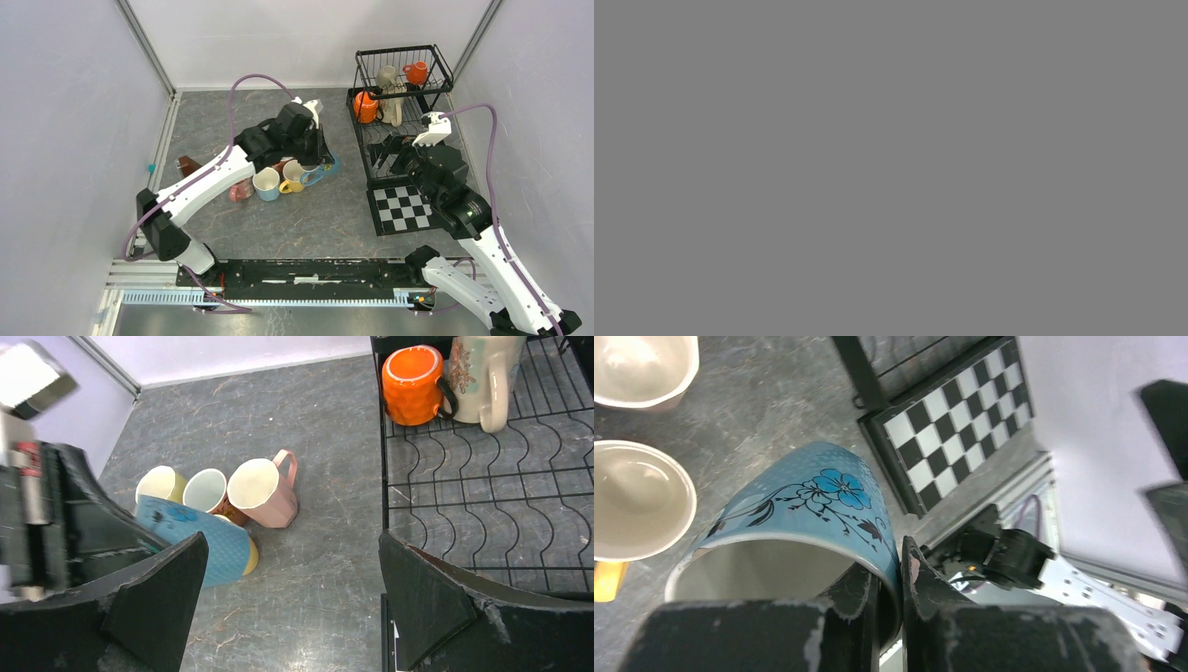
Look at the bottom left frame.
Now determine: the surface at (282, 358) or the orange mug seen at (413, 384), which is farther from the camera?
surface at (282, 358)

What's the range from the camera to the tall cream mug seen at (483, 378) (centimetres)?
37.9

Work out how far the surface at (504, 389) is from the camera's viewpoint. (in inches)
14.4

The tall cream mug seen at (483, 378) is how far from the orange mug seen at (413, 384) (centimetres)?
8.4

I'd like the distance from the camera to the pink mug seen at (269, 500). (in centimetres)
42.1

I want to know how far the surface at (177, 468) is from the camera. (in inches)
26.7

